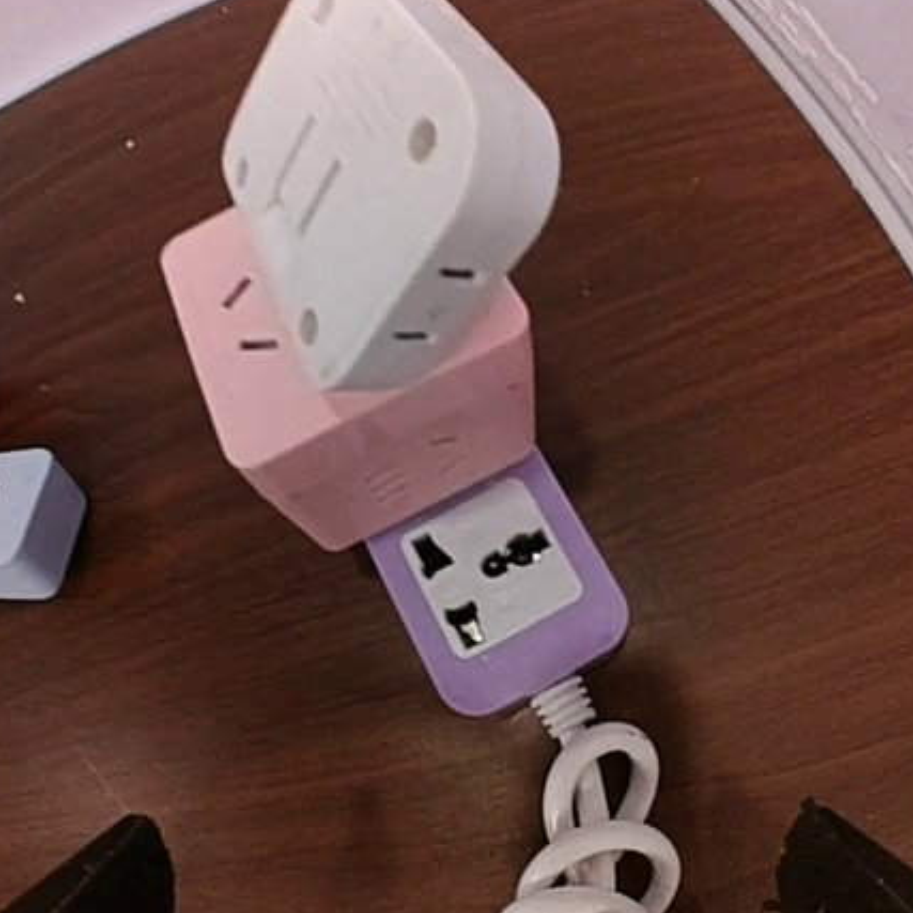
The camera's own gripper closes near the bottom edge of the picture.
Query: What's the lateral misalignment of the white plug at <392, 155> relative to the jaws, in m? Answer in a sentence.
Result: I need to move sideways to line up with the white plug at <392, 155>, and the move is 0.012 m to the left.
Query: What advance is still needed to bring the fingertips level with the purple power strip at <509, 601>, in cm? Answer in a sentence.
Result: To be level with the purple power strip at <509, 601>, the gripper must still advance 7.9 cm.
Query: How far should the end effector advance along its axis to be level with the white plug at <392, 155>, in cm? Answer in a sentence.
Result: The forward offset of the white plug at <392, 155> from the gripper's fingertips along the gripper's axis is 3.7 cm.
